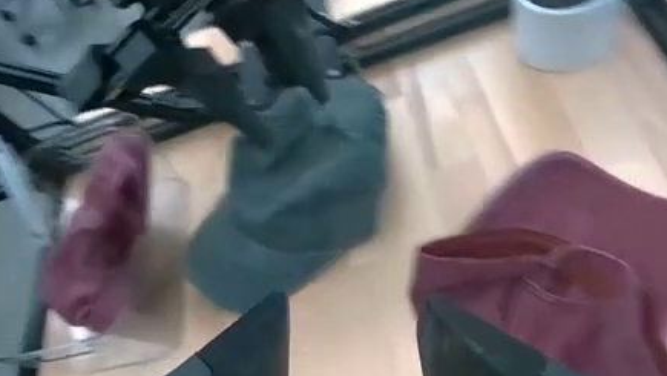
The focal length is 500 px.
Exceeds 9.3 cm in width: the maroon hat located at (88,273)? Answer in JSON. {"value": false}
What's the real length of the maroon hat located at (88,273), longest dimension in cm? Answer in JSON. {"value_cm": 19.6}
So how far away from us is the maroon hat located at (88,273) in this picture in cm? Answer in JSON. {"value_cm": 44.5}
